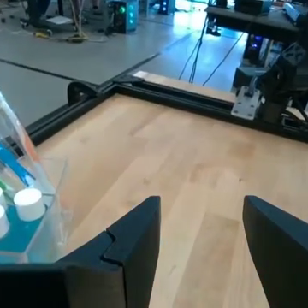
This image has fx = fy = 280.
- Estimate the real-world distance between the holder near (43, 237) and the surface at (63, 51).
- Approximately 3725 millimeters.
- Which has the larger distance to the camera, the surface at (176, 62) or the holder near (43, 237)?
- Looks like the surface at (176, 62).
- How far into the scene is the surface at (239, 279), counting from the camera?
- That's 295 millimeters.
